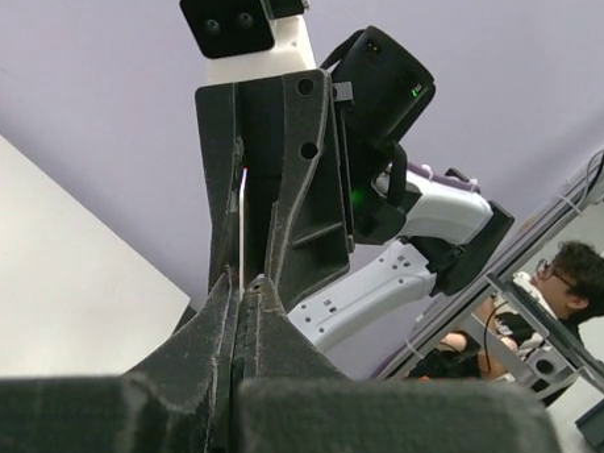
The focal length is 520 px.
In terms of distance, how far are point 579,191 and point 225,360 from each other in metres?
0.819

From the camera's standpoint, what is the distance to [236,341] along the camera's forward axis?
0.094 metres

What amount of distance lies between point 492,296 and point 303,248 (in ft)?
2.215

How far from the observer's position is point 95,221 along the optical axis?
0.786 metres

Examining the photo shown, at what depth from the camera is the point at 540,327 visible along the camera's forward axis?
0.659m

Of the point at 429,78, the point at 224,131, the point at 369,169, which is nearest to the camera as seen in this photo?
the point at 224,131

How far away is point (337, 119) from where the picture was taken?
0.854ft

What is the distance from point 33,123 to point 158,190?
8.76 inches

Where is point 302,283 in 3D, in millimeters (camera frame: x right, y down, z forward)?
(0, 24, 222)

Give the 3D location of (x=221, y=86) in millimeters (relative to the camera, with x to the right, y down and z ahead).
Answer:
(-40, -69, 253)

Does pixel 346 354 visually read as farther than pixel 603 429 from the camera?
No

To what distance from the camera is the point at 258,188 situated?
25.7cm

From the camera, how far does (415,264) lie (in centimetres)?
59.5

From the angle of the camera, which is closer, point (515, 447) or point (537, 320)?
point (515, 447)

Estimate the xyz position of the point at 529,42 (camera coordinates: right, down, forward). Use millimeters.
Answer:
(331, -267, 761)

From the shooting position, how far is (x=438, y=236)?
53.4cm

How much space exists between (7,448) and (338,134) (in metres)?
0.241

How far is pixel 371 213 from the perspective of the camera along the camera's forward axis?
0.380 metres

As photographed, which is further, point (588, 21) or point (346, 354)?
point (346, 354)

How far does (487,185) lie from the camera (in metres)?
0.814

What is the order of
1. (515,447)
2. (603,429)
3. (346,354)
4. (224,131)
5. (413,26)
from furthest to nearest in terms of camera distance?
(603,429), (346,354), (413,26), (224,131), (515,447)

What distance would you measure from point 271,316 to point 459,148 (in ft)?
2.455

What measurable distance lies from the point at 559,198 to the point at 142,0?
0.692 metres
